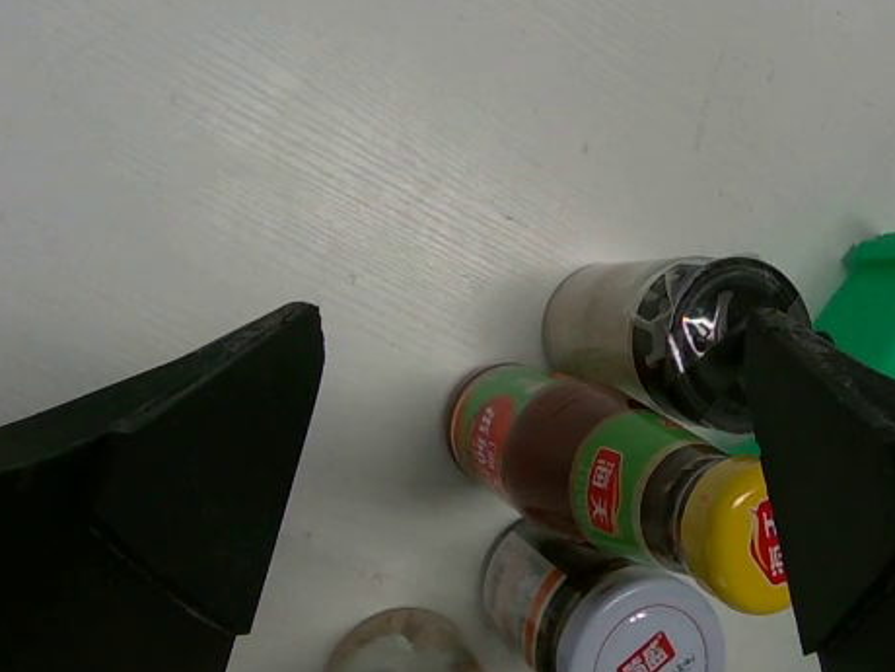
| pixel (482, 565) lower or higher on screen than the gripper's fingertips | Lower. |
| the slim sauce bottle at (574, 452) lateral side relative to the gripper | Right. |
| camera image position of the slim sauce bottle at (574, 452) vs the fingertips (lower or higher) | Lower. |
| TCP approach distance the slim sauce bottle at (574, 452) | 1.0 centimetres. |
